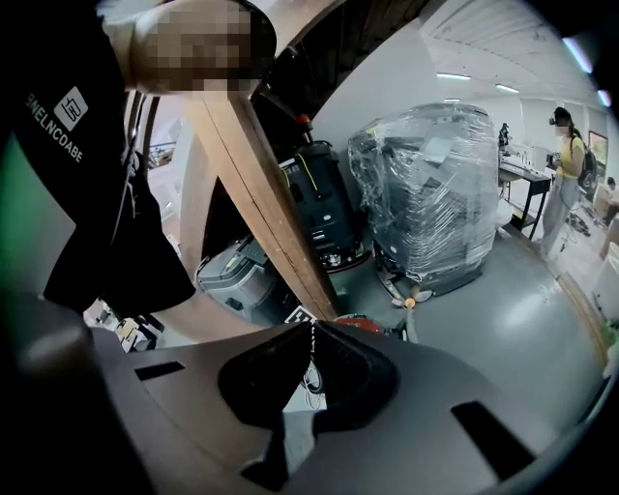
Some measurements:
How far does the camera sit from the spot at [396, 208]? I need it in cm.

Approx. 61.4cm.

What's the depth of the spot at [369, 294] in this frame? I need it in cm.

Approx. 107.3cm.

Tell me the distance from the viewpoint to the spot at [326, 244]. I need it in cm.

Approx. 122.8cm.

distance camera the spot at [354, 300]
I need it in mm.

Approx. 1093mm.

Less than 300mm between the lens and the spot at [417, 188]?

No.

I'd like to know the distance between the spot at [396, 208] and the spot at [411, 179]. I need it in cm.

Approx. 16.2cm.

